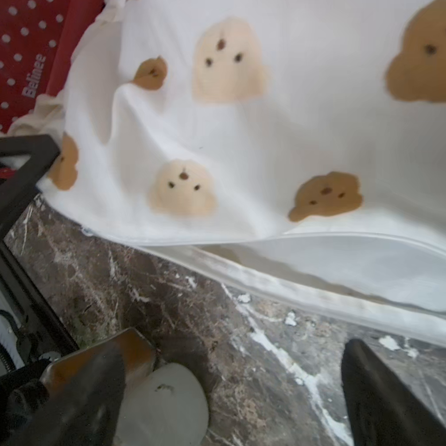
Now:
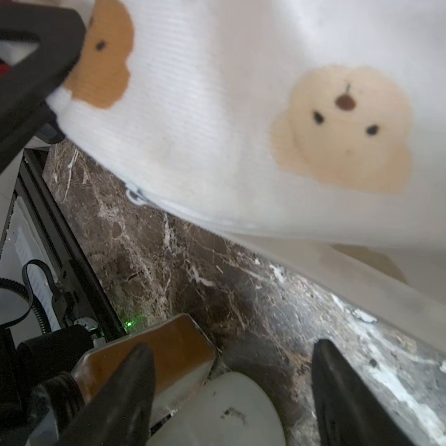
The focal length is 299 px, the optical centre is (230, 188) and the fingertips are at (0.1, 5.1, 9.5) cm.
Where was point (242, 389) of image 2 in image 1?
[173, 372]
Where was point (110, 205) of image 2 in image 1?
[64, 251]
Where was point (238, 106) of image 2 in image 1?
[129, 185]
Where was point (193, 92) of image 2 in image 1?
[108, 181]
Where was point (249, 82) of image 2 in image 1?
[134, 174]
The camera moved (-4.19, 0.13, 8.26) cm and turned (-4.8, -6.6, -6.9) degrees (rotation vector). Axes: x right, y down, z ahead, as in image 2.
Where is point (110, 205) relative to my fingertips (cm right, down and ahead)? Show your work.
Match in image 1: (64, 251)
Lens distortion: small
With the camera's turn undone = (64, 251) rotated by (4.8, 6.6, 6.9) degrees = (104, 206)
Shift in x = 104 - 110 = -6 px, too small to triangulate
Depth by eye ≈ 31.2 cm
Right of the camera = (x - centre x) · depth / focal length = (110 - 230) · 31.2 / 299 = -12.5 cm
Down from the camera = (y - centre y) · depth / focal length = (205 - 188) · 31.2 / 299 = 1.8 cm
Offset = (right, down, depth) - fingertips = (-12.5, 1.8, 31.2) - (0.1, 5.1, 9.5) = (-12.6, -3.3, 21.7) cm
Would the fingertips close on that exact spot? no
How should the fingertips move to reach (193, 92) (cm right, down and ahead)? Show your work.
Match in image 1: (108, 181)
Lens distortion: small
With the camera's turn undone = (108, 181) rotated by (4.8, 6.6, 6.9) degrees = (149, 144)
Shift in y = 144 - 92 = 52 px
Pixels from centre = 144 - 188 = -44 px
Depth = (focal length · move down - pixels from centre · move ahead) / shift = (299 · 0.13 - (-44) · 8.26) / 52 = (38.87 - (-363.44)) / 52 = 402.31 / 52 = 7.7 cm
Right of the camera ≈ -0.9 cm
Down from the camera ≈ -2.3 cm
Offset = (right, down, depth) - fingertips = (-0.9, -2.3, 7.7) - (0.1, 5.1, 9.5) = (-1.0, -7.4, -1.8) cm
Would the fingertips close on that exact spot? no
